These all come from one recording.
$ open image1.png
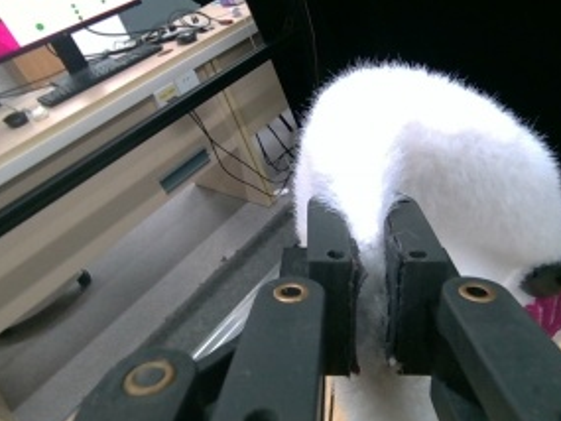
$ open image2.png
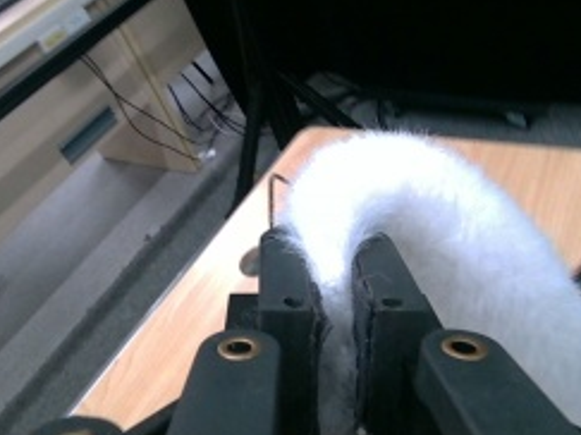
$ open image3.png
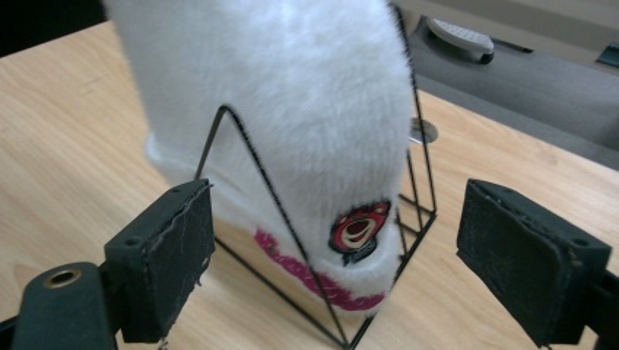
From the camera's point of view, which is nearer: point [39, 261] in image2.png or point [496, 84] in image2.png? point [496, 84] in image2.png
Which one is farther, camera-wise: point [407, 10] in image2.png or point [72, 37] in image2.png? point [407, 10] in image2.png
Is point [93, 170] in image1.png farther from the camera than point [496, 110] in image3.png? no
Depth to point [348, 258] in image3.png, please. 0.19 metres
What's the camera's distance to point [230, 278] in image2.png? 0.60 metres
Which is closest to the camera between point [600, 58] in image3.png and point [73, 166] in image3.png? point [73, 166] in image3.png
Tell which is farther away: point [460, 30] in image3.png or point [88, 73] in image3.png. point [460, 30] in image3.png
